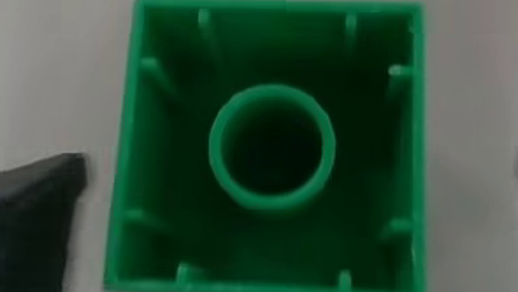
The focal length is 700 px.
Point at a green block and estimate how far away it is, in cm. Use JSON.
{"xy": [292, 116], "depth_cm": 10.3}
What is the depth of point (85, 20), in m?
0.130
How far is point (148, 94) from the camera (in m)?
0.101
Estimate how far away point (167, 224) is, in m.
0.104
